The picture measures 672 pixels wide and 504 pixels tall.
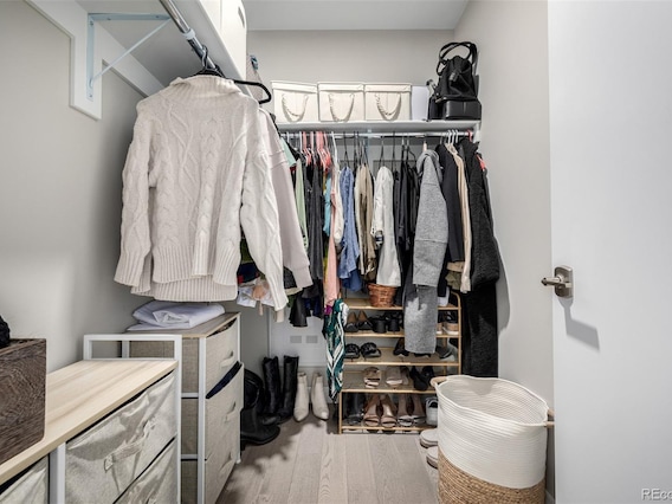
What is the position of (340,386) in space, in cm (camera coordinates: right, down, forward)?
(3, 80, 173)

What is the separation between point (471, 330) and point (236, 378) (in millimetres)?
1296

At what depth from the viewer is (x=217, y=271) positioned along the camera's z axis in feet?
3.64

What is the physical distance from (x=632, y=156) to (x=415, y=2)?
2.01 meters

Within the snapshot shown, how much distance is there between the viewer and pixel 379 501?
1.33 m

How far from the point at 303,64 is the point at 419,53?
2.89ft

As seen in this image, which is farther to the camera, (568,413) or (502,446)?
(502,446)

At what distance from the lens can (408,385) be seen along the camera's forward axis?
6.26 ft

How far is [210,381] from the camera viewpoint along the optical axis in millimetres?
1236

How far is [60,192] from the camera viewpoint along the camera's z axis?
0.99m

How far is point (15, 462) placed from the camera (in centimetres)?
51

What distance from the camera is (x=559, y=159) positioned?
81 centimetres

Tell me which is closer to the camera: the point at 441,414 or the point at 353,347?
the point at 441,414

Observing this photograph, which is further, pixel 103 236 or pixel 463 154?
pixel 463 154

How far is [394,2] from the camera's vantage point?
6.40 ft

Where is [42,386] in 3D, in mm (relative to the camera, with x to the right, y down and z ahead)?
(-584, 267, 585)

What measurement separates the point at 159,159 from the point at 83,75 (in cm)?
35

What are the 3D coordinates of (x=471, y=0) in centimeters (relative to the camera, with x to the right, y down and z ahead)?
(88, -164, 188)

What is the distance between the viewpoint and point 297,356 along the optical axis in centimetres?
215

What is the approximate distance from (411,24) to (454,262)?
5.92 feet

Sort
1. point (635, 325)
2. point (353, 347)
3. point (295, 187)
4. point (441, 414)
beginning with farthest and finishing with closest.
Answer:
point (353, 347) > point (295, 187) > point (441, 414) > point (635, 325)

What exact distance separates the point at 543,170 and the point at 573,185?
0.57 metres

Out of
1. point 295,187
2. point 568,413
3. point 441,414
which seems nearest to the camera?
point 568,413
